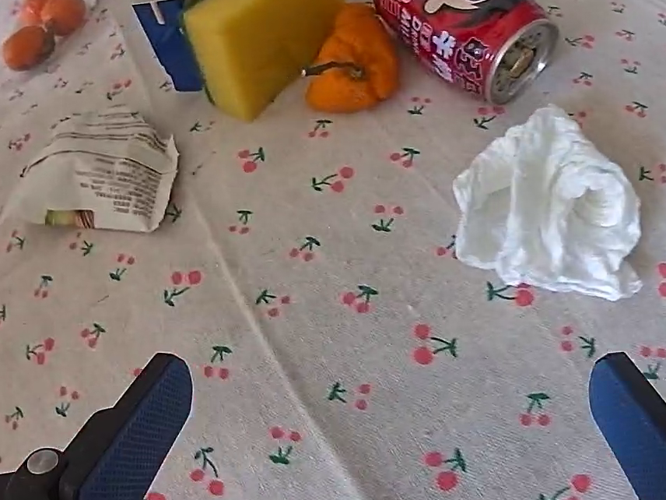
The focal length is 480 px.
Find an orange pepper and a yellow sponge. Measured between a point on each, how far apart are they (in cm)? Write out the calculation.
Orange pepper: at (353, 73), depth ≈ 20.2 cm
Yellow sponge: at (262, 24), depth ≈ 19.1 cm
Offset across the image ≈ 4.5 cm
Depth offset = 20.2 - 19.1 = 1.1 cm
Straight-line distance = sqrt(offset across the image^2 + depth offset^2) = sqrt(4.5^2 + 1.1^2) = 4.6 cm
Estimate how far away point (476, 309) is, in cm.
16.5
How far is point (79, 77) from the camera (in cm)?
25.9
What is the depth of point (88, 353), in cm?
16.1
